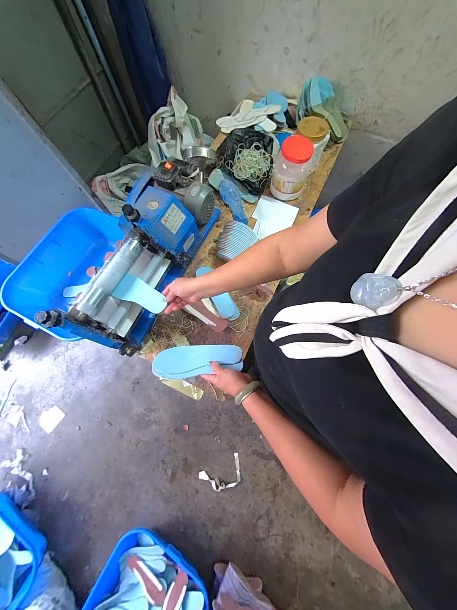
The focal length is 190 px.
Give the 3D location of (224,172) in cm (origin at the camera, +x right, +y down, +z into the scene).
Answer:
(-1.9, -58.3, 85.3)

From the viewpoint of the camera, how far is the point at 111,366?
53.18 inches

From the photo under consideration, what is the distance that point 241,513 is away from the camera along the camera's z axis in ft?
3.57

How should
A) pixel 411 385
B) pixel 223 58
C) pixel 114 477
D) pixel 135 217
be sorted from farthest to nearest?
pixel 114 477, pixel 223 58, pixel 135 217, pixel 411 385

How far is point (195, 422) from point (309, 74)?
1.97m

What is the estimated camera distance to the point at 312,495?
11.01 inches

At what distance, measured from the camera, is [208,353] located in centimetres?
51.5

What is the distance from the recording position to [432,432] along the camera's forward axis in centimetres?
11.6

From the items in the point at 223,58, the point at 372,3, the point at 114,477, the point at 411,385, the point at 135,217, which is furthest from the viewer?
the point at 114,477

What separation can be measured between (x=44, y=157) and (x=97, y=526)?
1903 millimetres

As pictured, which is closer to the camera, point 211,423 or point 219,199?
point 219,199

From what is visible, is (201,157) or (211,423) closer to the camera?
(201,157)

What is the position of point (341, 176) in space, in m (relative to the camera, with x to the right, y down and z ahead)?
(0.747, -0.845, 1.278)

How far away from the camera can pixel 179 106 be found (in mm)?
1016

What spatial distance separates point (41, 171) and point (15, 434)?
1557mm

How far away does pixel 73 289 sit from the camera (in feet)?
3.42

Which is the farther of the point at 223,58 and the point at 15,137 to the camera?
the point at 223,58

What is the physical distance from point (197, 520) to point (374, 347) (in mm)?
1566

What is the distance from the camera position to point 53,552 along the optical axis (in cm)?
109.3

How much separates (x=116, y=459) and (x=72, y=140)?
200.9 cm

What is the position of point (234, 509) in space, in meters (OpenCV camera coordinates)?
(0.032, 1.152, 1.097)

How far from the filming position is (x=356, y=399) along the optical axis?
151 millimetres

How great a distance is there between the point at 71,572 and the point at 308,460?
1688 millimetres
